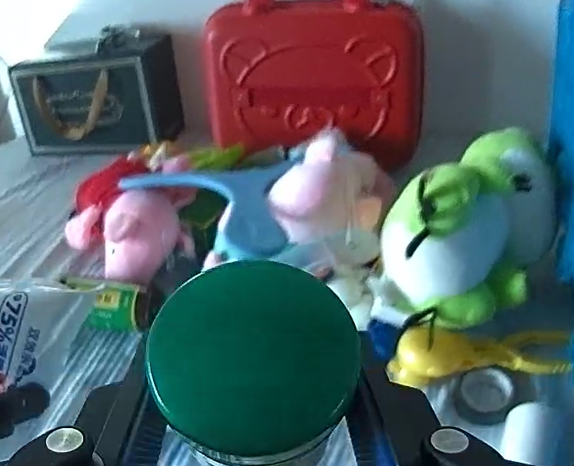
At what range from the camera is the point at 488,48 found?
0.730 metres

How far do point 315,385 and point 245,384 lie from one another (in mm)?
12

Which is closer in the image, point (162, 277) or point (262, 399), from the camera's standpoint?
point (262, 399)

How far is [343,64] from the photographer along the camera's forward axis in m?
0.617

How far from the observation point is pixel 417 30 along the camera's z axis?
0.597 meters

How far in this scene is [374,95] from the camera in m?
0.632

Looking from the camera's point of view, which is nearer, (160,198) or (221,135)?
(160,198)

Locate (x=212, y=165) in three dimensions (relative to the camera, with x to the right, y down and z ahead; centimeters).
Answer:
(-8.9, -8.1, 59.6)

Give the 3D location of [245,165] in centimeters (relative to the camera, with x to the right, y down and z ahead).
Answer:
(-5.3, -8.8, 65.0)

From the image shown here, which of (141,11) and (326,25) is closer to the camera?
(326,25)

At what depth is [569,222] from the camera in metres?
0.393

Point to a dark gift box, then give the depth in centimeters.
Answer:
(95, 102), 75.5 centimeters

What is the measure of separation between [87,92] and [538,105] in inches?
29.68

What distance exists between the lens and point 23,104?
31.42 inches

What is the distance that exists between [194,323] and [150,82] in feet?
2.413

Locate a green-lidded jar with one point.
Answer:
(253, 357)

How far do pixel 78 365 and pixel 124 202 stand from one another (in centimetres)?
18.2

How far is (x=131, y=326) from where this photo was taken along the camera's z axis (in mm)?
476

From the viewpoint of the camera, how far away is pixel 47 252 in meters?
0.618

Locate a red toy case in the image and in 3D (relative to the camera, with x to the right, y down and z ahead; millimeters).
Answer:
[313,77], at (35, -200, 634)
